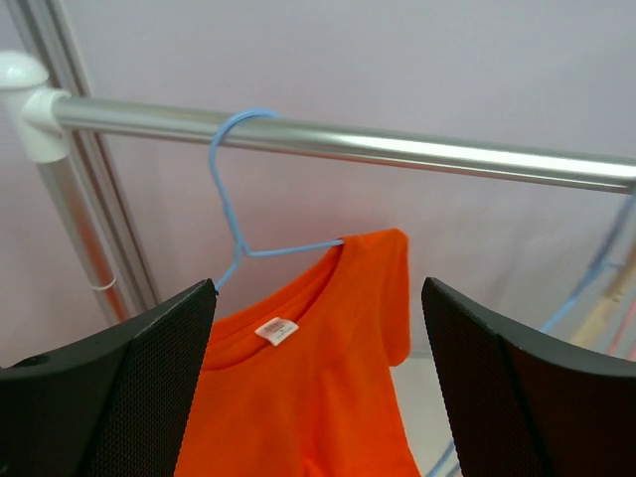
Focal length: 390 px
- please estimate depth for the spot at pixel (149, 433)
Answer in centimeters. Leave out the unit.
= 9.5
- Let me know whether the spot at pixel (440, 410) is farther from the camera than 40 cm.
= yes
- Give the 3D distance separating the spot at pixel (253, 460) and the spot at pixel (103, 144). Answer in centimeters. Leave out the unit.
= 39.7
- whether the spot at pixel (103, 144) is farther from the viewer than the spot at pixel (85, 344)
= yes
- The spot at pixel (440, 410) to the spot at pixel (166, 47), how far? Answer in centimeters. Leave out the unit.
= 67.0
